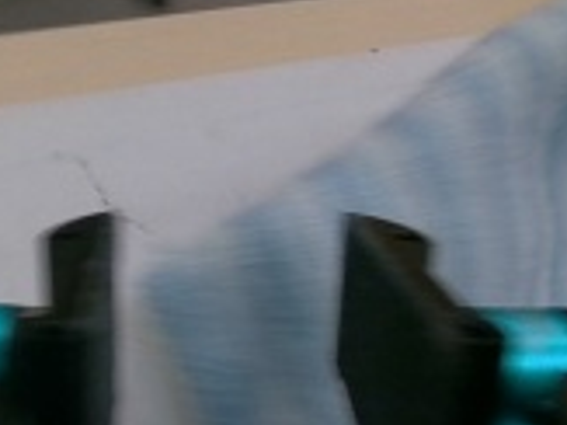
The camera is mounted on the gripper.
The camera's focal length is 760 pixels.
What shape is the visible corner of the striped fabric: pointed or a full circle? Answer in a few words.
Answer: A pointed corner
Out of the spot at pixel (526,367) and the spot at pixel (478,151), which one is the farther away? Return JSON.
Answer: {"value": "spot at pixel (478,151)"}
Does the spot at pixel (318,339) sit beyond the 9 cm mark from the camera? Return JSON.
Answer: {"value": true}
distance camera the cloth near (533,228)
Report lengths in cm. Return JSON.
Answer: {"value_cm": 20.9}
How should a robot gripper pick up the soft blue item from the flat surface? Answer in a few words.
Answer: Pinch a fold or edge, then lift
How far is the cloth near (533,228) to the spot at pixel (471,92)? Report lengths in cm. Return JSON.
Answer: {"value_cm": 4.2}
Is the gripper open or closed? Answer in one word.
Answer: Open
